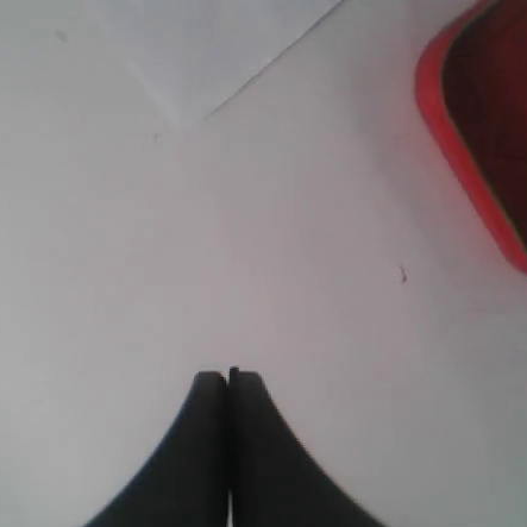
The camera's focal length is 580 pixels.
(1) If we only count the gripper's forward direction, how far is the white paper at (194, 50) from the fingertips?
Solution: 0.146 meters.
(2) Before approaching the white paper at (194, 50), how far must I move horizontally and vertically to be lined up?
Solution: Left: 0.011 meters; up: 0.068 meters.
